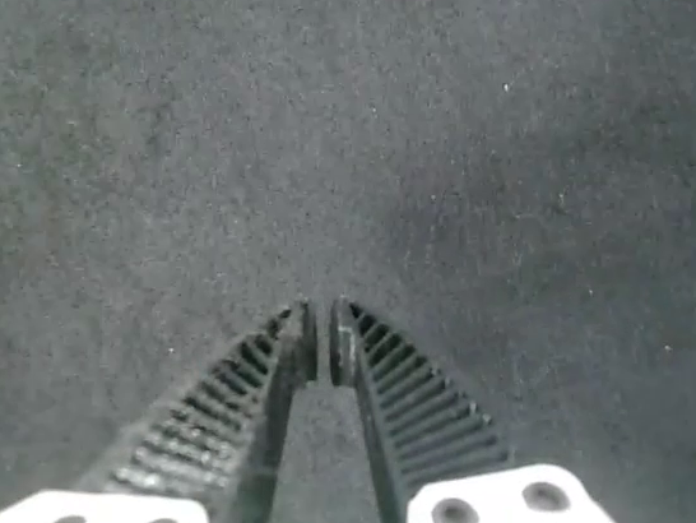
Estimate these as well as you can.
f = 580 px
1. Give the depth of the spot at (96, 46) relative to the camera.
Around 17 centimeters.
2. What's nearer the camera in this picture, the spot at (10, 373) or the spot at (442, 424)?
The spot at (442, 424), by the look of it.
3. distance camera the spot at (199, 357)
Depth: 16 centimeters.
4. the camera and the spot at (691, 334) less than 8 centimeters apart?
No
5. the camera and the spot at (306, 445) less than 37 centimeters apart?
Yes
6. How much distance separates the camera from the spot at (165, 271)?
Close to 17 centimeters.
